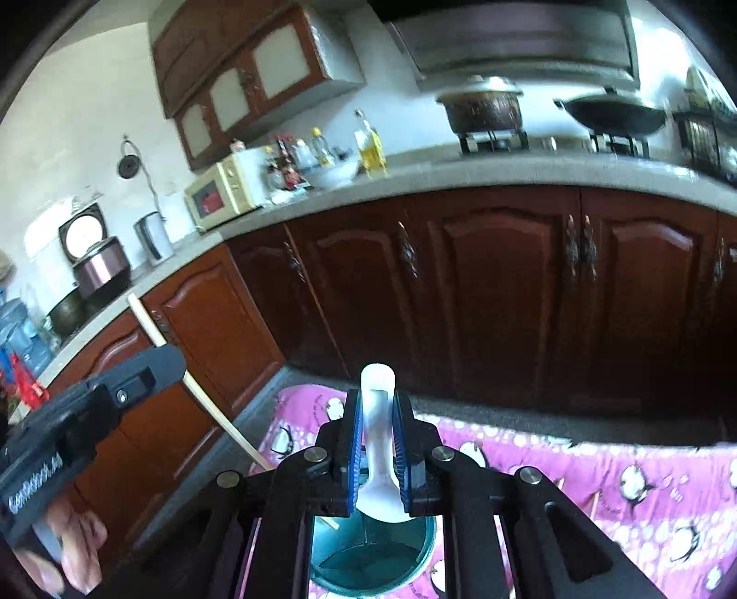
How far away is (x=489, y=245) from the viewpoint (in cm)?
58.5

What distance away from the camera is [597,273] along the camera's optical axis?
47.8cm

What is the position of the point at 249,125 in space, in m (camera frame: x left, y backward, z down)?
(0.534, -0.930, -0.886)

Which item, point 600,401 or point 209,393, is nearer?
point 600,401

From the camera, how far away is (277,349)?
133.3cm

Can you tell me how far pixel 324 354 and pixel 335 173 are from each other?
0.715 m

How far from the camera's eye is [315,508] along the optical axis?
6.4cm

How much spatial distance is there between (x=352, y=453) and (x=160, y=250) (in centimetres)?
126.5

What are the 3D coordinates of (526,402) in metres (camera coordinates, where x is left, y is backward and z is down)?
(-0.506, -0.808, 0.246)

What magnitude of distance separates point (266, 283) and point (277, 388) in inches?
21.77

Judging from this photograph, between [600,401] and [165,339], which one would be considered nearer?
[600,401]

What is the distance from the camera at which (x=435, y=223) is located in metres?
0.616

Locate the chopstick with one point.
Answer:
[203, 396]

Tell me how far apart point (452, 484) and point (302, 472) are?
4.0 cm

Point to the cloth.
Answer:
(599, 479)

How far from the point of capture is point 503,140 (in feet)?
2.018

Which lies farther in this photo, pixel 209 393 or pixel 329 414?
pixel 209 393

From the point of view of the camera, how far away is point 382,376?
0.384ft

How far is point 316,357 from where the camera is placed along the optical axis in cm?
121.3
